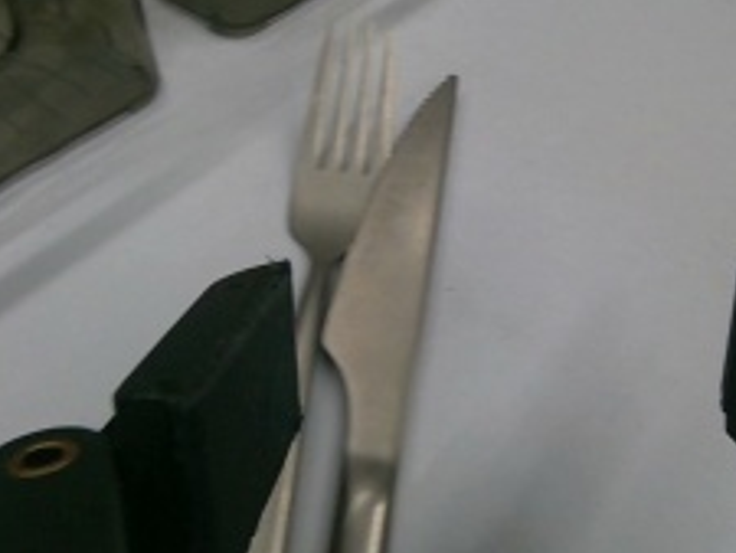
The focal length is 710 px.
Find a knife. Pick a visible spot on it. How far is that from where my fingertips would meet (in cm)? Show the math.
Where the fingertips would meet: pixel (512, 312), depth ~ 11.4 cm
Knife: pixel (371, 332), depth ~ 15.9 cm
Ahead = object depth - fingertip depth = 15.9 - 11.4 = 4.5 cm
Right of the fingertips ~ -2.8 cm
Down from the fingertips ~ 0.7 cm
Distance = sqrt(ahead**2 + right**2 + down**2) = sqrt(4.5**2 + (-2.8)**2 + 0.7**2) = 5.3 cm
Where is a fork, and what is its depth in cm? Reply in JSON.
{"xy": [348, 142], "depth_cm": 19.5}
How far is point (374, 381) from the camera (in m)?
0.152
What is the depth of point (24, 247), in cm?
16.6
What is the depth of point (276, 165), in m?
0.191
